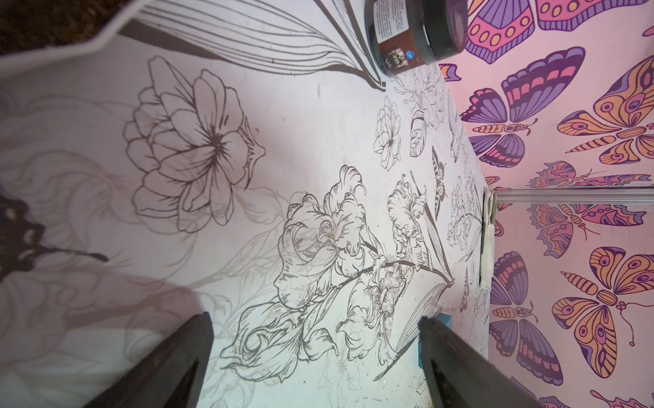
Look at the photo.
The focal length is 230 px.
Work out how far the point at (460, 244) is from the camera's viewpoint. Roughly is fine. approx. 43 cm
How far does the camera sit from the point at (538, 376)? Roughly is fine. approx. 65 cm
Given the point at (261, 329) and the point at (577, 87), return the one closer to the camera. the point at (261, 329)
From the camera, how far is the point at (294, 19)? Roughly is fine. approx. 13 cm
